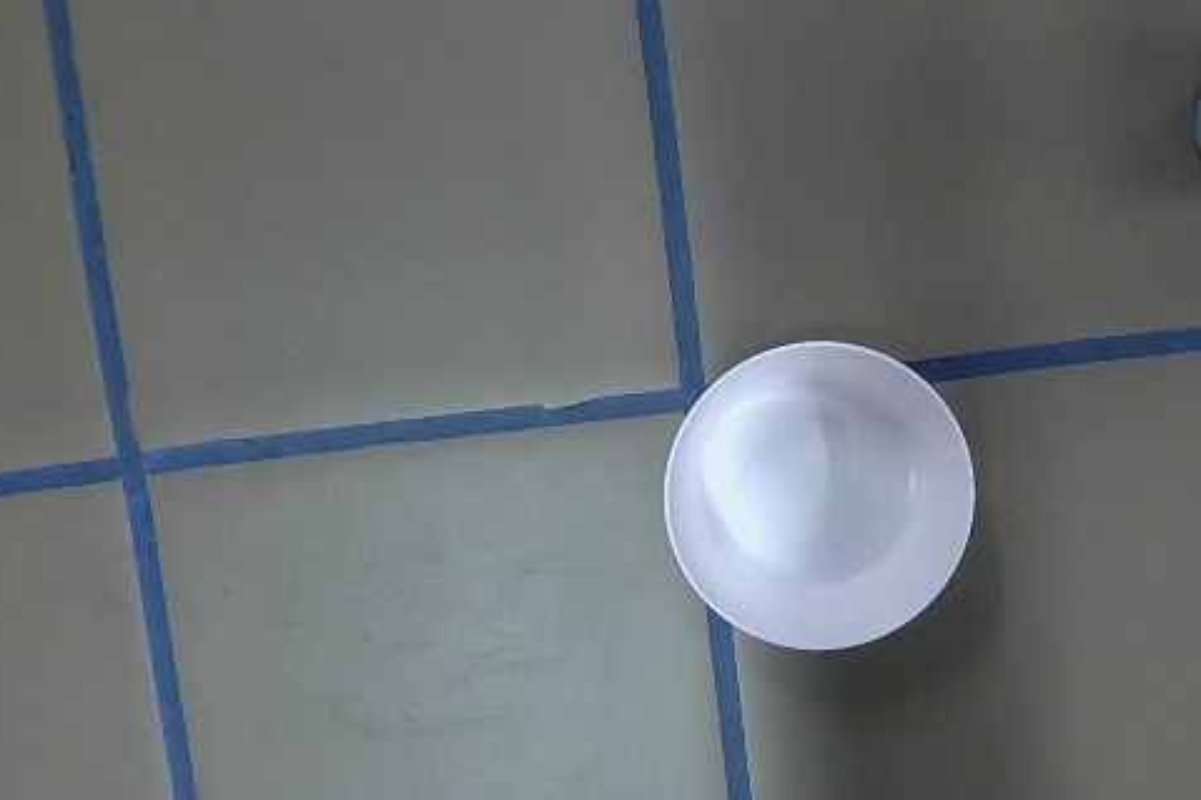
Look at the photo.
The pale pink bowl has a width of 0.121m.
